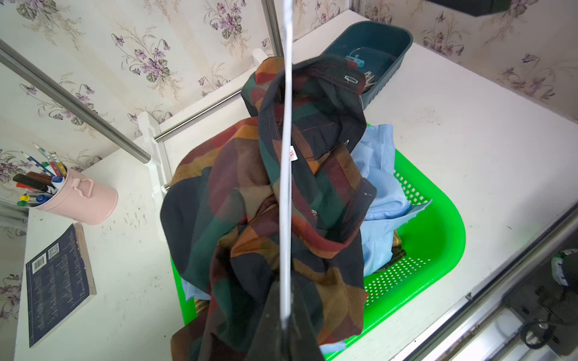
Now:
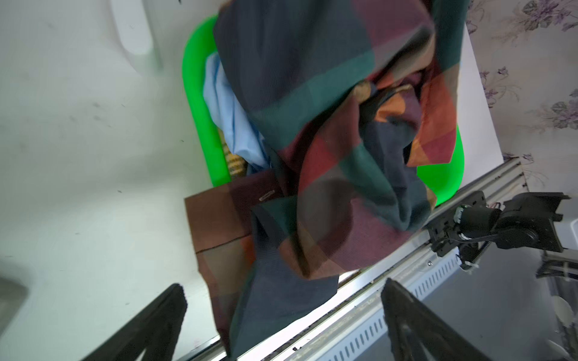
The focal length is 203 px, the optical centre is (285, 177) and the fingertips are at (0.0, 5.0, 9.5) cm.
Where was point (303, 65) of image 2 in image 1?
[192, 239]
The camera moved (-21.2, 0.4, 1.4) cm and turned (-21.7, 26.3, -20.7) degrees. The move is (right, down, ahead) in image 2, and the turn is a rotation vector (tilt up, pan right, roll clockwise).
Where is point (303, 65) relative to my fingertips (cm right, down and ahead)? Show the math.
In image 1: (192, 239)
Lens distortion: small
With the camera's turn undone = (192, 239) rotated by (21.7, -26.3, 20.7) degrees = (29, 95)
Disparity in x = 29 - 303 = -274 px
Pixels from centre = 29 - 285 = -256 px
Depth = (focal length * move right - pixels from centre * move ahead) / disparity = (203 * (-21.2) - (-256) * 1.4) / (-274) = (-4303.6 - (-358.4)) / (-274) = -3945.2 / (-274) = 14.4 cm
Right of the camera ≈ 1.2 cm
Down from the camera ≈ -7.5 cm
Offset = (right, down, depth) - fingertips = (1.2, -7.5, 14.4) - (0.0, 5.0, 9.5) = (1.2, -12.5, 4.9) cm
Between the fingers? no
